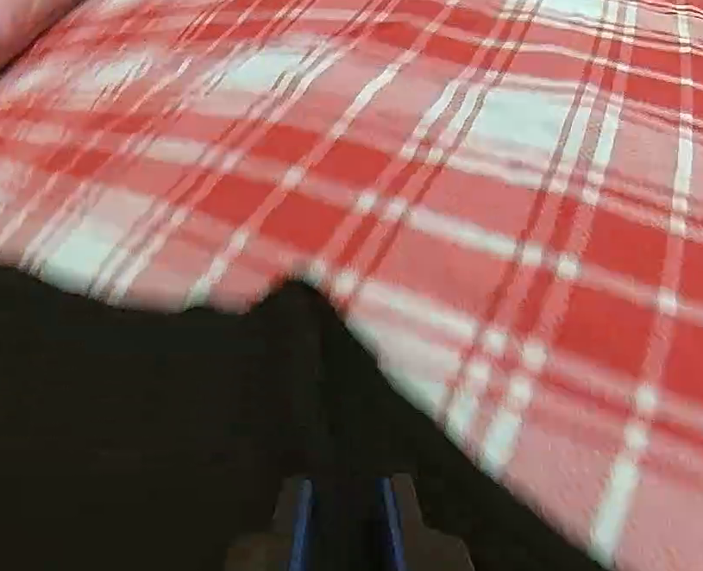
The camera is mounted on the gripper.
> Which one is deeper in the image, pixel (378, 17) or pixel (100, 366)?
pixel (378, 17)
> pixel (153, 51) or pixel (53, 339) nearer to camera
pixel (53, 339)
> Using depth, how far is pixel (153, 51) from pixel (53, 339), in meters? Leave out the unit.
0.294
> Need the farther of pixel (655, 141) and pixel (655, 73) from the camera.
pixel (655, 73)
